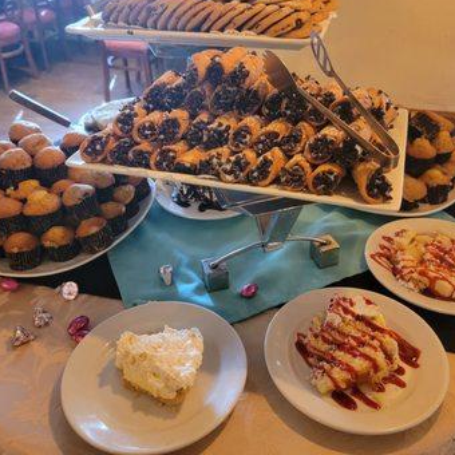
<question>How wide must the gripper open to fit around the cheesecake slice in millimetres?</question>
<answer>83 millimetres</answer>
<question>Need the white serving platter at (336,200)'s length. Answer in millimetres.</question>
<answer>380 millimetres</answer>
